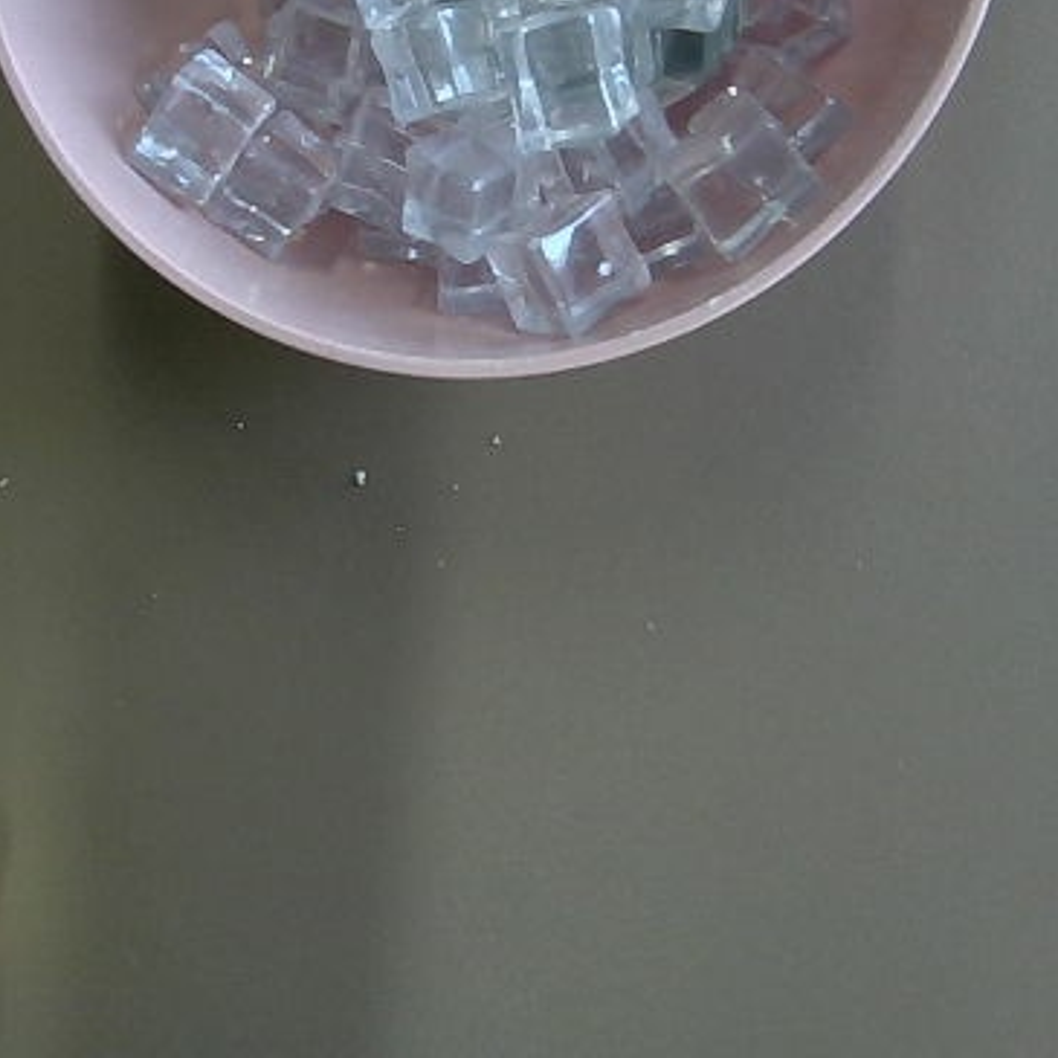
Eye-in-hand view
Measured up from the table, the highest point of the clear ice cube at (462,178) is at 0.083 m.
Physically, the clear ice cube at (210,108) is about 0.032 m in length.
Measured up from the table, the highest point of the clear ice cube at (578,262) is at 0.081 m.
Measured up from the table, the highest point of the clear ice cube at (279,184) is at 0.067 m.
